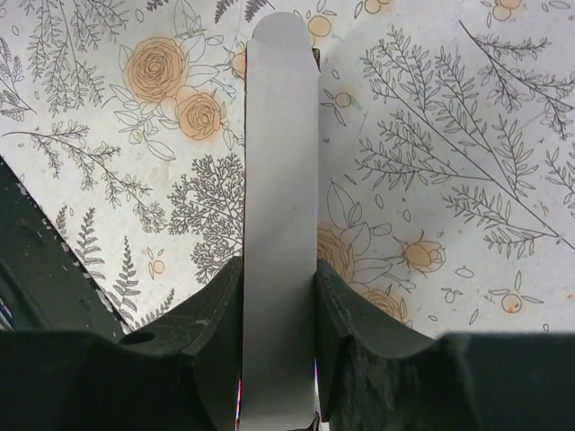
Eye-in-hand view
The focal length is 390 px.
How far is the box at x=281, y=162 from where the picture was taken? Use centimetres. About 12.5 cm
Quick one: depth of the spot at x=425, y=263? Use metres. About 0.197 m
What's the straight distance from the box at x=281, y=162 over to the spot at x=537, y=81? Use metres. About 0.149 m
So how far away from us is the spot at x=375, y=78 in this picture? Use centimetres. About 20.5 cm
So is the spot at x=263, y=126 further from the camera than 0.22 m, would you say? Nope
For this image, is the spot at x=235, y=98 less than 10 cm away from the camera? Nope
